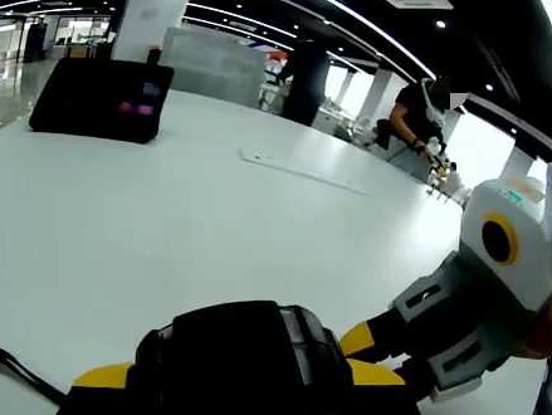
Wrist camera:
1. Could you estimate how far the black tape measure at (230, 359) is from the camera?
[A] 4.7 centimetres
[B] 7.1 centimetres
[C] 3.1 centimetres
B
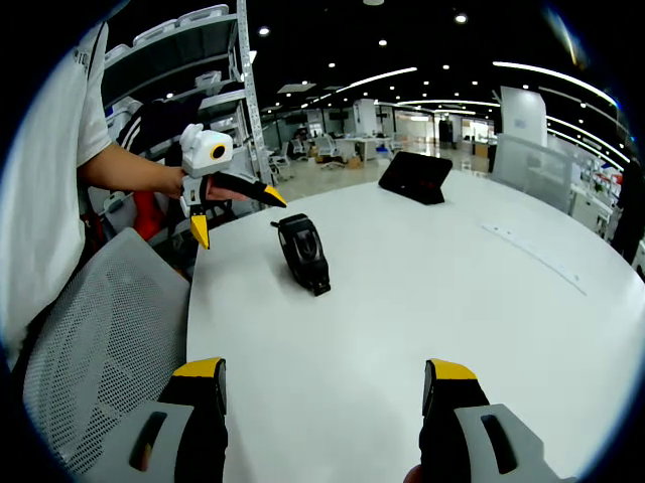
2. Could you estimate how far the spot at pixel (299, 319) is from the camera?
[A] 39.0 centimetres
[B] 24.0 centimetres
B
